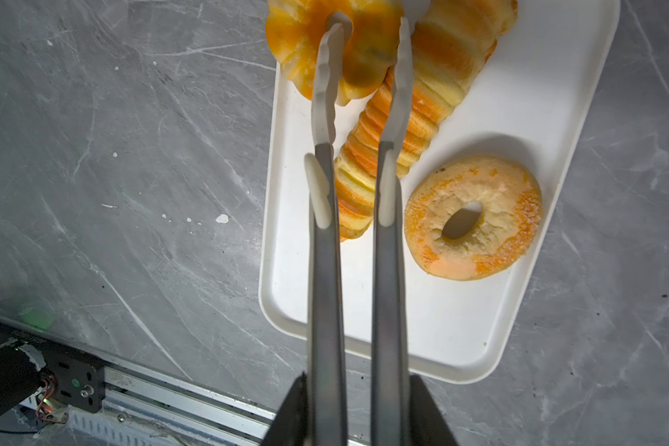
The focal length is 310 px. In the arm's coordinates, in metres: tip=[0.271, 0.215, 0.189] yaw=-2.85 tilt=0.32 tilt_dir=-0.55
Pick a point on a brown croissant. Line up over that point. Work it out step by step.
Brown croissant: at (471, 12)
Going straight down, the gripper lands at: (353, 391)
Offset right in the picture: about 0.044 m
Offset up in the picture: about 0.141 m
Picture right, in the arm's axes = (cos(yaw), sin(yaw)) = (cos(-2.85), sin(-2.85)) = (-0.958, -0.287)
Picture up, in the arm's axes = (-sin(yaw), cos(yaw)) = (0.287, -0.958)
Move = offset right * picture right + offset up * picture up = 0.044 * (-0.958, -0.287) + 0.141 * (0.287, -0.958) = (-0.002, -0.148) m
New position = tip + move = (0.271, 0.215) + (-0.002, -0.148) = (0.269, 0.067) m
Length of the move = sqrt((-0.002)^2 + (-0.148)^2) = 0.148 m
Lined up before the move (within 0.02 m)? 0.148 >= 0.02, so no
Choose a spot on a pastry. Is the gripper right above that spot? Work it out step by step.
Pastry: at (487, 180)
Going straight down, the gripper lands at: (353, 391)
Offset right in the picture: about 0.061 m
Offset up in the picture: about 0.045 m
Picture right, in the arm's axes = (cos(yaw), sin(yaw)) = (cos(-2.85), sin(-2.85)) = (-0.958, -0.287)
Picture up, in the arm's axes = (-sin(yaw), cos(yaw)) = (0.287, -0.958)
Move = offset right * picture right + offset up * picture up = 0.061 * (-0.958, -0.287) + 0.045 * (0.287, -0.958) = (-0.046, -0.061) m
New position = tip + move = (0.271, 0.215) + (-0.046, -0.061) = (0.225, 0.154) m
Length of the move = sqrt((-0.046)^2 + (-0.061)^2) = 0.076 m
Lined up (within 0.02 m)? 0.076 >= 0.02, so no
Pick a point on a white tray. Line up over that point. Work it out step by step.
White tray: at (520, 115)
Going straight down, the gripper lands at: (353, 391)
Offset right in the picture: about 0.085 m
Offset up in the picture: about 0.086 m
Picture right, in the arm's axes = (cos(yaw), sin(yaw)) = (cos(-2.85), sin(-2.85)) = (-0.958, -0.287)
Picture up, in the arm's axes = (-sin(yaw), cos(yaw)) = (0.287, -0.958)
Move = offset right * picture right + offset up * picture up = 0.085 * (-0.958, -0.287) + 0.086 * (0.287, -0.958) = (-0.057, -0.107) m
New position = tip + move = (0.271, 0.215) + (-0.057, -0.107) = (0.214, 0.108) m
Length of the move = sqrt((-0.057)^2 + (-0.107)^2) = 0.121 m
Lined up before the move (within 0.02 m)? 0.121 >= 0.02, so no
